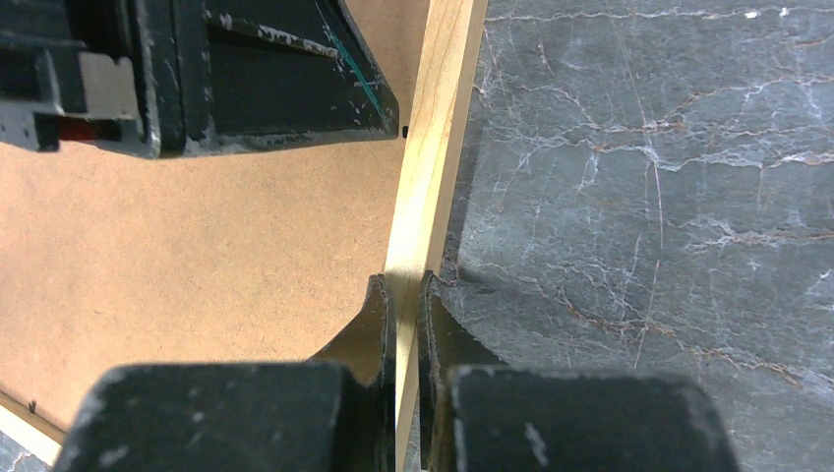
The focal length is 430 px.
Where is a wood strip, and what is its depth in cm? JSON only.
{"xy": [433, 138], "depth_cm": 14.1}
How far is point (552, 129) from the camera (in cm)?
14.1
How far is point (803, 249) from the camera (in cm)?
11.5
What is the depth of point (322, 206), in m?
0.171
